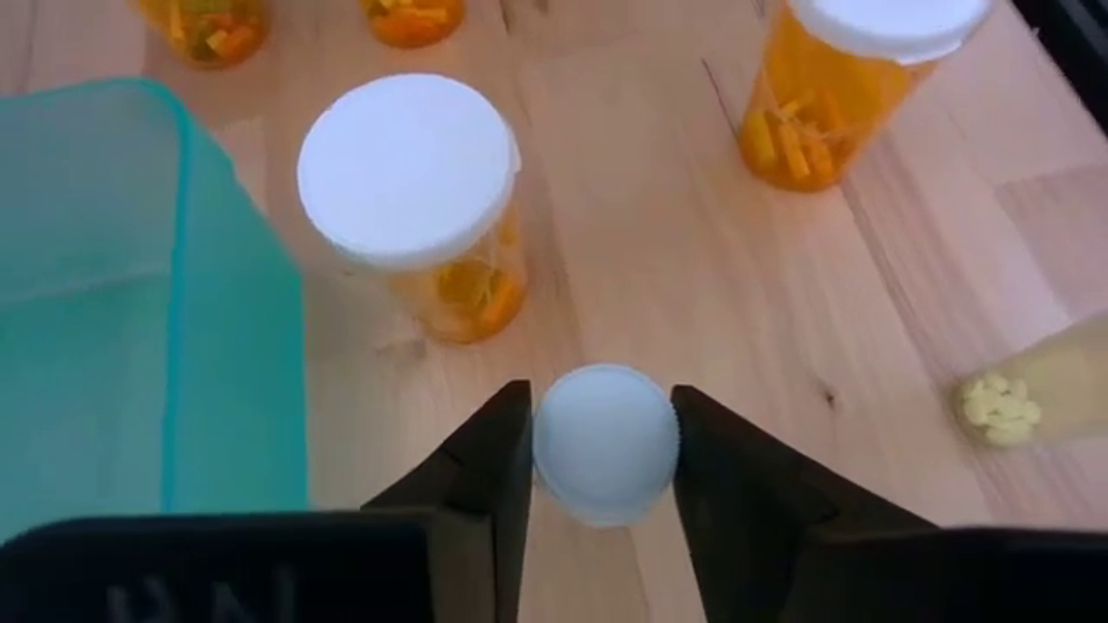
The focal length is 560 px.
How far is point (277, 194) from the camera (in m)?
0.194
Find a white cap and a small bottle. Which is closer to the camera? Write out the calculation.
White cap: pixel (409, 154), depth: about 11.7 cm
Small bottle: pixel (1036, 398), depth: about 14.1 cm
Depths: 11.7 < 14.1
Answer: white cap
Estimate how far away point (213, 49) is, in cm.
20.8
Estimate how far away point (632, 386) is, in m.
0.098
